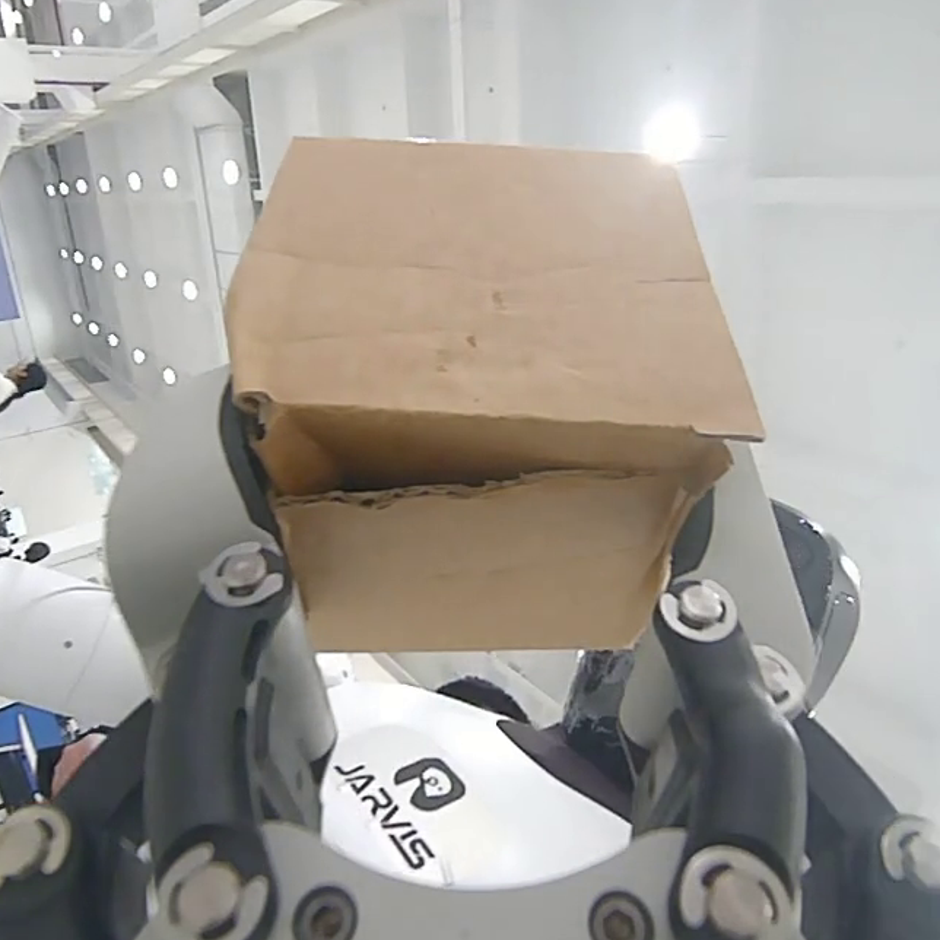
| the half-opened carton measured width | 2.9 inches |
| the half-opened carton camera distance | 4.0 inches |
